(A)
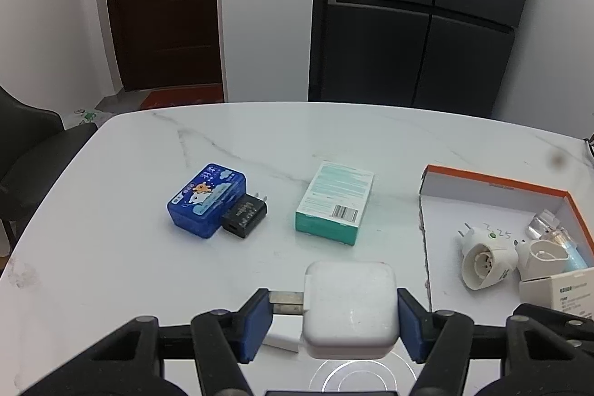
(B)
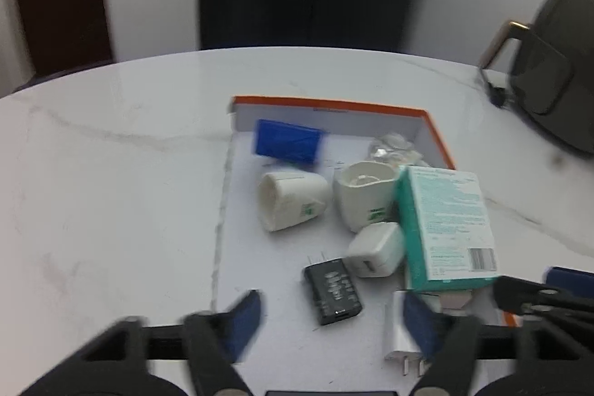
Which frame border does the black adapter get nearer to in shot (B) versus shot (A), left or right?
Right.
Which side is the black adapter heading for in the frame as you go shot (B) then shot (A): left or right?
Left.
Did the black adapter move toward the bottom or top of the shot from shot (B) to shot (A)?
Top.
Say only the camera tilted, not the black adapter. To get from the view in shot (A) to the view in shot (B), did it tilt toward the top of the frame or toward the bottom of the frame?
Toward the top of the frame.
